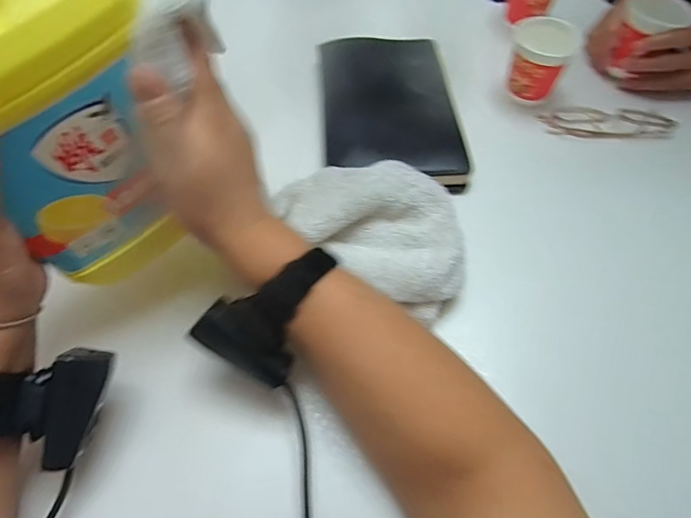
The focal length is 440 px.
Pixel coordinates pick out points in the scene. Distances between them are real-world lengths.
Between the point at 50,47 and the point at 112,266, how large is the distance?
0.150 m

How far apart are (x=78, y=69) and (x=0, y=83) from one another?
3.5 centimetres

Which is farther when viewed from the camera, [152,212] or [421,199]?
[421,199]

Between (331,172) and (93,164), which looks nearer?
(93,164)

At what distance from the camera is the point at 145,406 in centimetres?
34.2

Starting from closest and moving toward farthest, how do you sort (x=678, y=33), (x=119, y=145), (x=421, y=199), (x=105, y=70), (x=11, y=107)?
(x=11, y=107) < (x=105, y=70) < (x=119, y=145) < (x=421, y=199) < (x=678, y=33)

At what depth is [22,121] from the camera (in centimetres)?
22.7

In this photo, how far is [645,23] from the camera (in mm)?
465

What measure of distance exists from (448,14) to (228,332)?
601mm

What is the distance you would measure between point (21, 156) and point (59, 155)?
0.69 inches

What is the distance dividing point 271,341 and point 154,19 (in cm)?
19.9

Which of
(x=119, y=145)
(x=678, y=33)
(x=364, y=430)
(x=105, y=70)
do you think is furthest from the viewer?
(x=678, y=33)

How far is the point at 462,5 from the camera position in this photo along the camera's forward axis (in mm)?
641

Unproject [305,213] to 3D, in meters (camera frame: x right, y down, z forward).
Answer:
(-0.033, -0.039, 0.377)

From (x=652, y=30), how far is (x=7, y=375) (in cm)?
64.4

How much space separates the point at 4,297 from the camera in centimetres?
25.4

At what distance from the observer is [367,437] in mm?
305

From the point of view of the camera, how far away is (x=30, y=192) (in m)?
0.252

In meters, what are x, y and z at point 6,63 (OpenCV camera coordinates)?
(-0.159, -0.092, 0.211)

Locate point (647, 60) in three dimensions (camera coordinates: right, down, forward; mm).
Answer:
(345, -227, 483)

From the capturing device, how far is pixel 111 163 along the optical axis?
10.68 inches

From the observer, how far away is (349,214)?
35.9 centimetres
